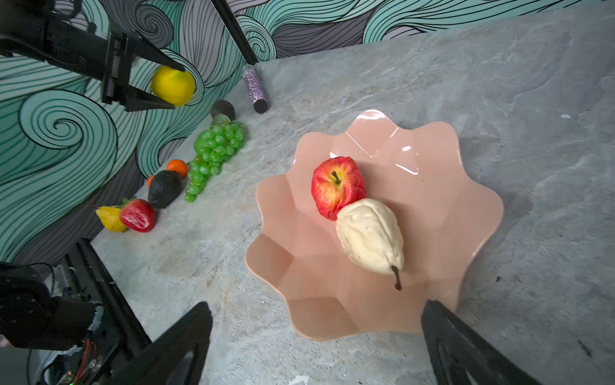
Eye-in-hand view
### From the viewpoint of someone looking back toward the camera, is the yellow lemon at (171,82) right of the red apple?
Yes.

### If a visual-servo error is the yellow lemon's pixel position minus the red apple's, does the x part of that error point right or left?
Left.

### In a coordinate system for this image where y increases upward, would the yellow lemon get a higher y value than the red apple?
Yes.

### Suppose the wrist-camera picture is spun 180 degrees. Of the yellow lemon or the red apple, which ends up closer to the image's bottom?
The yellow lemon.

